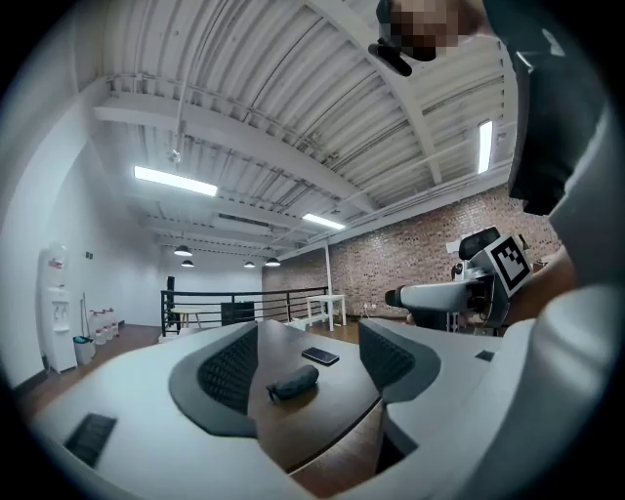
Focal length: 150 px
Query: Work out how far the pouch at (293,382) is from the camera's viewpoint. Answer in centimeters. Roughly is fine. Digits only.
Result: 30
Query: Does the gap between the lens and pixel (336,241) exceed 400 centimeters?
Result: Yep
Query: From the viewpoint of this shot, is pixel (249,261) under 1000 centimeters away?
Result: Yep
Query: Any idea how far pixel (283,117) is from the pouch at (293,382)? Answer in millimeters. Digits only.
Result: 2323
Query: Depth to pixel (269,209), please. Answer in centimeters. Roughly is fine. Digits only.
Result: 372
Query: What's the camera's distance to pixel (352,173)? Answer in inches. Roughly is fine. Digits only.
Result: 103
